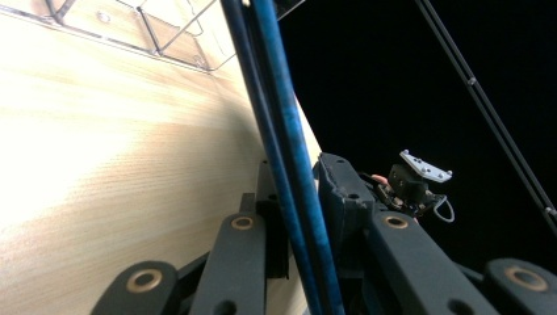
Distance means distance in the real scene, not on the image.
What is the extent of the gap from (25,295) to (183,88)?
0.194 metres

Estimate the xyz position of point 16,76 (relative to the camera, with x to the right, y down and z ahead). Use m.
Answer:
(-0.135, -0.042, 0.146)

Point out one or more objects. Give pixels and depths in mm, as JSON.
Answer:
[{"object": "tabletop", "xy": [99, 143], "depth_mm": 170}]

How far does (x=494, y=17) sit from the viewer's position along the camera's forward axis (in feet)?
2.554

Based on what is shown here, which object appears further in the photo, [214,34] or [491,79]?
[491,79]

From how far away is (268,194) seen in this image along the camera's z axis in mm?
83

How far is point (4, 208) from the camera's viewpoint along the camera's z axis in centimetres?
12.1

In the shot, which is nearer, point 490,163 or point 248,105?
point 248,105

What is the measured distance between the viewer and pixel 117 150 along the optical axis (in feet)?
0.587

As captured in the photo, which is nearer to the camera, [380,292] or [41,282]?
[380,292]

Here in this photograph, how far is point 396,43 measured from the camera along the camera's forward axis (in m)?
0.873

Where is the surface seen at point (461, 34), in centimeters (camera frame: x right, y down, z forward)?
(52.6, -35.4, 81.2)

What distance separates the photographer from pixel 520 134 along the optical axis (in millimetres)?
792

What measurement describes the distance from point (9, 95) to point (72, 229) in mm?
73

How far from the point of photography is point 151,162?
0.198 metres

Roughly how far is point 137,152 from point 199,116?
0.088 metres

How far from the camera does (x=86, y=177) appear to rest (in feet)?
0.507

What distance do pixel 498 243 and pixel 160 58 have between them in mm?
1031
